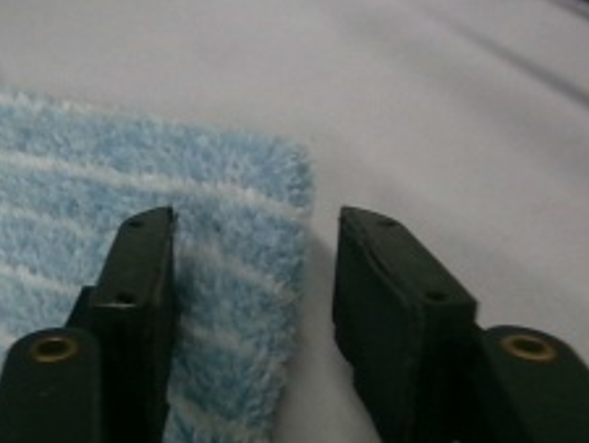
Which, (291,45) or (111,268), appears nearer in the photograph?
(111,268)

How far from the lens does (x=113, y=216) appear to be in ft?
0.382

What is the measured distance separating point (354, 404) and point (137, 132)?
0.076 m

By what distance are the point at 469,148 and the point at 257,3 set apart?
7.5cm

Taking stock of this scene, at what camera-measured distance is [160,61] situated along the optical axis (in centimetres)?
16.1

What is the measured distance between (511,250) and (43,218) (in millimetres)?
100

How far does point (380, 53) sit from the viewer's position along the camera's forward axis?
151mm

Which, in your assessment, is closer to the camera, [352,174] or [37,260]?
[37,260]

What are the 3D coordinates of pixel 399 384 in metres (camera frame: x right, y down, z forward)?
(0.013, 0.020, 0.074)

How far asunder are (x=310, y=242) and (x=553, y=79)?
73 millimetres

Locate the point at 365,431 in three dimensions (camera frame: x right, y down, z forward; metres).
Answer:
(0.013, 0.039, 0.110)

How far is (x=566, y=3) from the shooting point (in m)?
0.150

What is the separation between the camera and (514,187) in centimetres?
12.9

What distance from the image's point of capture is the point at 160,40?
165mm

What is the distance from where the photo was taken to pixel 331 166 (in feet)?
0.451

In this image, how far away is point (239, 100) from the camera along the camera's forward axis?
15.1 cm

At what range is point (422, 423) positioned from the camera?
7.4 centimetres

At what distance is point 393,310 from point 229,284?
35mm

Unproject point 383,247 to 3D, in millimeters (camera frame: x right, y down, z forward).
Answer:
(12, 4, 84)

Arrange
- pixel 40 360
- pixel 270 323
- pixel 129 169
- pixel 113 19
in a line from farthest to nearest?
pixel 113 19 → pixel 129 169 → pixel 270 323 → pixel 40 360

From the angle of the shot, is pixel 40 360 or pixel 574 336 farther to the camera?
pixel 574 336

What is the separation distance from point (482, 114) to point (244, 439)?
0.092 m

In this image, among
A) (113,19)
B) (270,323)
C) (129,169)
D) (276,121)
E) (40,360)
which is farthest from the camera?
(113,19)
